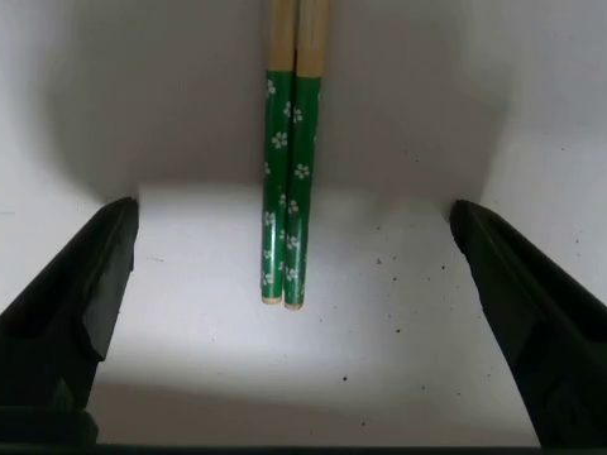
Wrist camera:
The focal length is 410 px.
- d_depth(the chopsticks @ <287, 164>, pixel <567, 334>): 3.6 centimetres
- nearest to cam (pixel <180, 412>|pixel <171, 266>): Pixel <171, 266>
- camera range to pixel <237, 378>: 16.3 centimetres
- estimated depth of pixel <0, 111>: 10.7 centimetres
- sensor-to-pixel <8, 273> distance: 13.2 centimetres
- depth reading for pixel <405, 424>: 18.0 centimetres
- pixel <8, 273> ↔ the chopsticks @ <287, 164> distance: 10.3 centimetres
